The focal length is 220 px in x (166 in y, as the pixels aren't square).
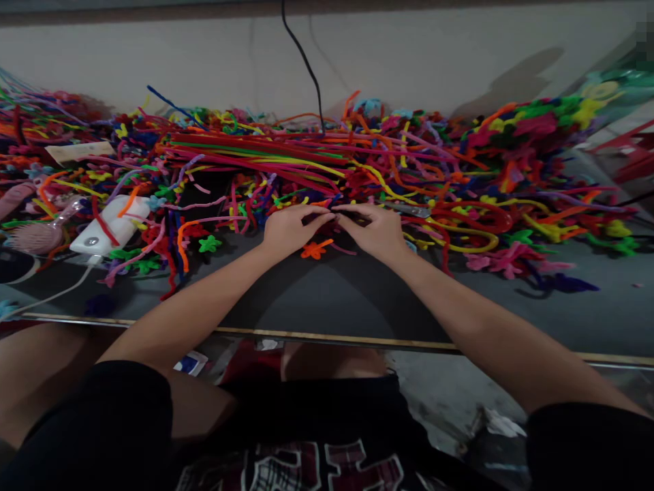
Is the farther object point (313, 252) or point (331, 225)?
point (331, 225)

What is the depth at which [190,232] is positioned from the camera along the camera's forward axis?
0.986ft

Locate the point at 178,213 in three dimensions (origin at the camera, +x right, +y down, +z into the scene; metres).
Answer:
(-0.246, -0.072, 0.313)

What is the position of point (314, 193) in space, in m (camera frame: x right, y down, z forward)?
(-0.025, -0.124, 0.393)

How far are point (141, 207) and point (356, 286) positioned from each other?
387mm

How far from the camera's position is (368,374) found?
394mm

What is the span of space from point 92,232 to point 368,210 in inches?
16.59

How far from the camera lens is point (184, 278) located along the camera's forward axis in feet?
0.948

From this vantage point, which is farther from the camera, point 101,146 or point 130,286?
point 101,146

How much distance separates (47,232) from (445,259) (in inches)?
25.37

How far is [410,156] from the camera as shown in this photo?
1.314 feet

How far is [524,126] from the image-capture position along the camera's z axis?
0.345 meters

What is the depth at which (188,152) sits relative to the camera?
1.083 ft

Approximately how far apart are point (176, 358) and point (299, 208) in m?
0.281

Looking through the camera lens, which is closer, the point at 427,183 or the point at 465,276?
the point at 465,276

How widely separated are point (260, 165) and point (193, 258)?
23.9cm

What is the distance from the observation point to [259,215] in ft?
1.149

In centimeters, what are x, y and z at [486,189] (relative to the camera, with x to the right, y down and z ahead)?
(25.1, -12.2, 41.9)

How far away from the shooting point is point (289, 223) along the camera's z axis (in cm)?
29.1

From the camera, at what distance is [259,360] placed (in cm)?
47.4

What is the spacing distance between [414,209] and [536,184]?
16.6cm
